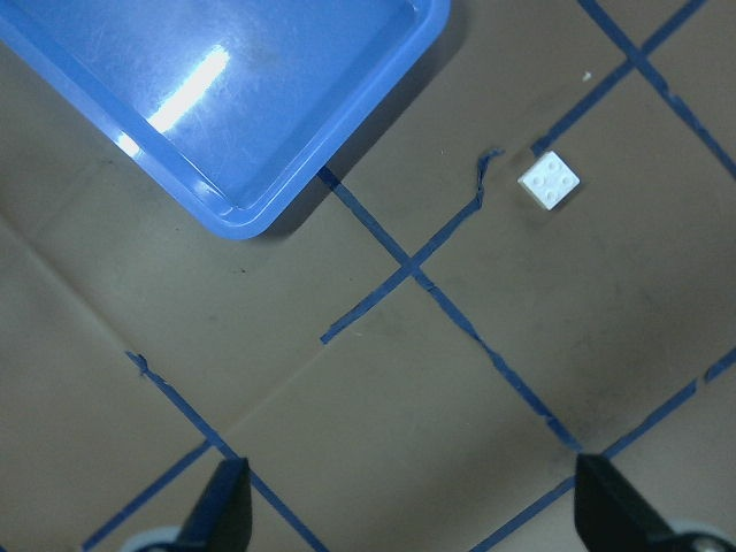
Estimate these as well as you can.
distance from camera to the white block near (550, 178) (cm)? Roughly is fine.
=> 41 centimeters
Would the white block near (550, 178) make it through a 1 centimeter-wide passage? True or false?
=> false
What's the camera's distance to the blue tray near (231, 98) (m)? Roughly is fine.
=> 0.44 meters
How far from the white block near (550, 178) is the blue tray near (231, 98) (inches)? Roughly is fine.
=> 10 inches
